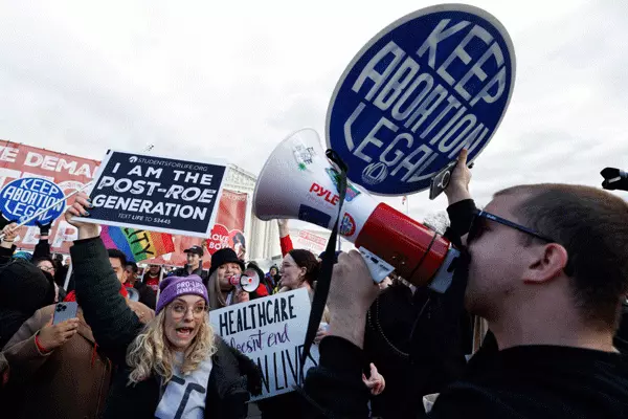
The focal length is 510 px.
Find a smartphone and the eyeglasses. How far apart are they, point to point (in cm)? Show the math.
Smartphone: pixel (441, 180), depth: about 106.2 cm
Eyeglasses: pixel (499, 220), depth: about 79.7 cm
Difference in the image plane: about 8.2 cm
Depth difference = 106.2 - 79.7 = 26.5 cm
Total distance = sqrt(difference in the image plane^2 + depth difference^2) = sqrt(8.2^2 + 26.5^2) = 27.7 cm
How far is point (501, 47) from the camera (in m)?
0.965
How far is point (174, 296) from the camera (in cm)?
158.7
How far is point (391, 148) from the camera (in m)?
1.032
